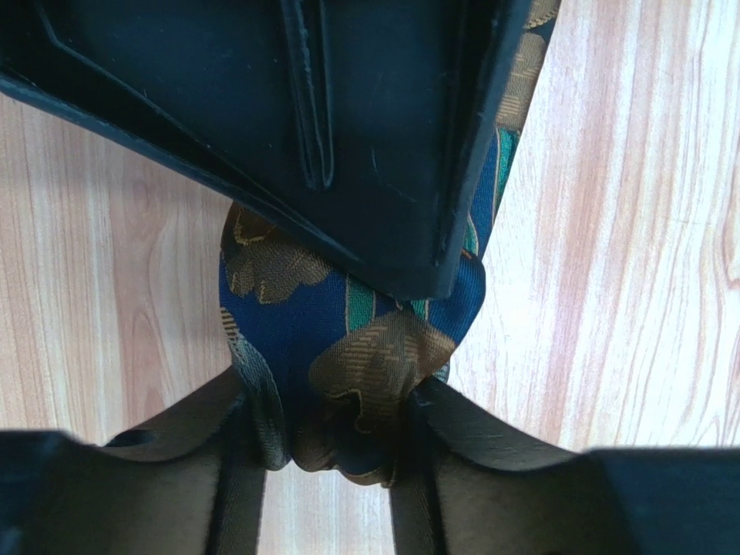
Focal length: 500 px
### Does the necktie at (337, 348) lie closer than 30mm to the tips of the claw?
no

